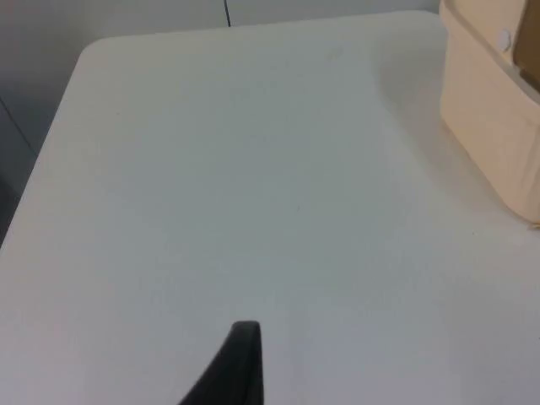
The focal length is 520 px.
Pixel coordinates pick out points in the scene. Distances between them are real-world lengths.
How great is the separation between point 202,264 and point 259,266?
5.2cm

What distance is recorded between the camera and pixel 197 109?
625 mm

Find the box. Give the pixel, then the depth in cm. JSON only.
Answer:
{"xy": [494, 126], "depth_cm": 46.5}

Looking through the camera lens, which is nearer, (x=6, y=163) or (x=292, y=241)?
(x=292, y=241)

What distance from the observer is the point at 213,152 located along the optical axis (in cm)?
56.9

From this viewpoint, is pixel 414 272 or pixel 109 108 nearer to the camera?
pixel 414 272

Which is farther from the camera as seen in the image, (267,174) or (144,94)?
(144,94)

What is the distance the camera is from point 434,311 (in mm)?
417

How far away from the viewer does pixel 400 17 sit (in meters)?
0.73

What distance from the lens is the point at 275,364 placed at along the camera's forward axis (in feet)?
1.30

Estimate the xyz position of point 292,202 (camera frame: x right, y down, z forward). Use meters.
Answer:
(0.019, -0.009, 0.509)

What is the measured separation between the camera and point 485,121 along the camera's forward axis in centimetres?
47.8

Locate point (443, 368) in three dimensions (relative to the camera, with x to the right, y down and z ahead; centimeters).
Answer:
(12.5, 11.5, 38.5)

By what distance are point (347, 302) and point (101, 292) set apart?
8.38 inches

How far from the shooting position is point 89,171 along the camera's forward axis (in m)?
0.56

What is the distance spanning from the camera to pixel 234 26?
0.75m

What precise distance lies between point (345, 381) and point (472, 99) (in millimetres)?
288

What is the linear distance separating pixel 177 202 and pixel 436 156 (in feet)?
0.88
